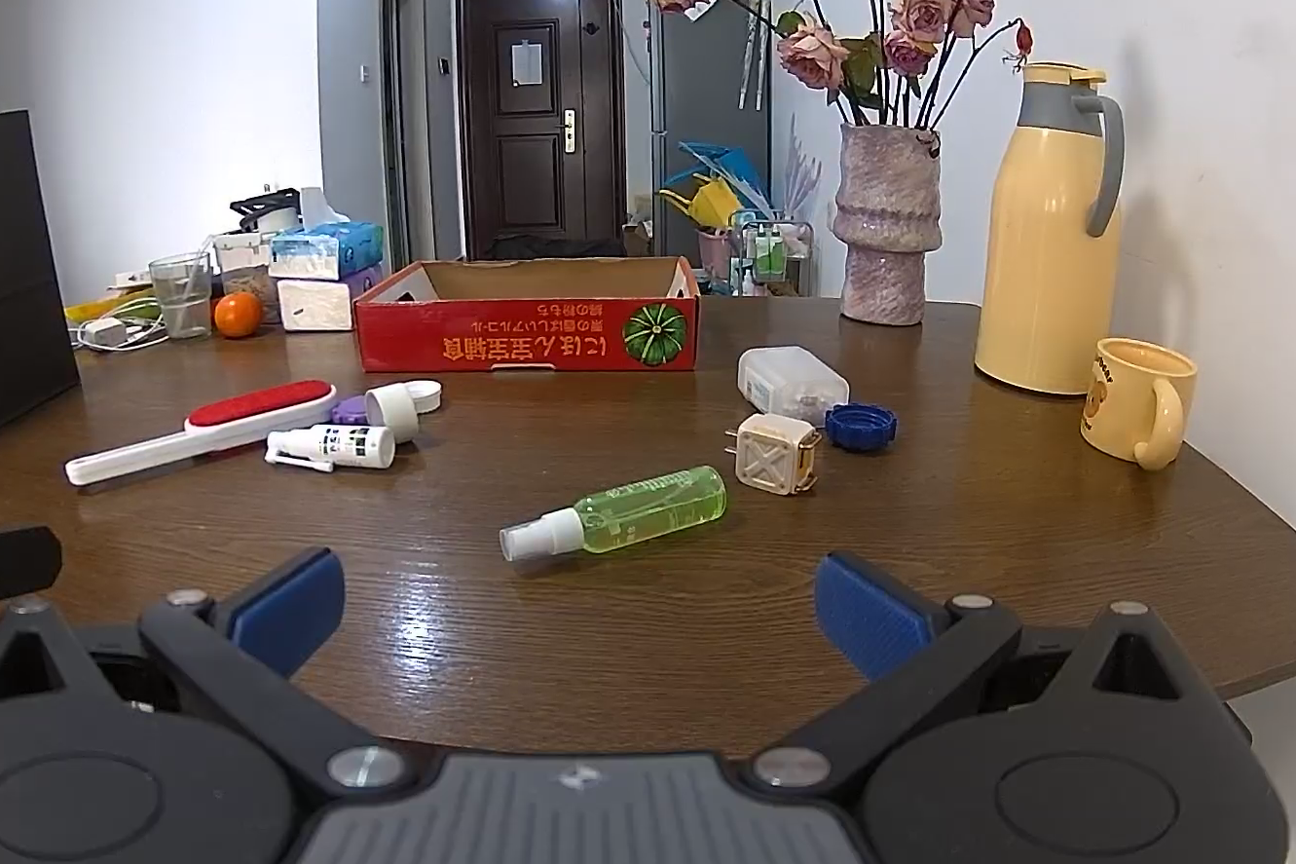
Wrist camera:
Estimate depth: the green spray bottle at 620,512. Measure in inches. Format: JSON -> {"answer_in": 15.2}
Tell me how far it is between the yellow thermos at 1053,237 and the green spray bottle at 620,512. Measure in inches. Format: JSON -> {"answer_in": 19.0}
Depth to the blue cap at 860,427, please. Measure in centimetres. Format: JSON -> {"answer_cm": 50.3}
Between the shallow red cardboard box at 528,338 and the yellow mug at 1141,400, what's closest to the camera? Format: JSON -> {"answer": "yellow mug"}
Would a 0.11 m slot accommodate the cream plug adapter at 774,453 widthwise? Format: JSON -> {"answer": true}
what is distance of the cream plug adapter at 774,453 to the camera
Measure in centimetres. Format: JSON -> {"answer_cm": 44.1}
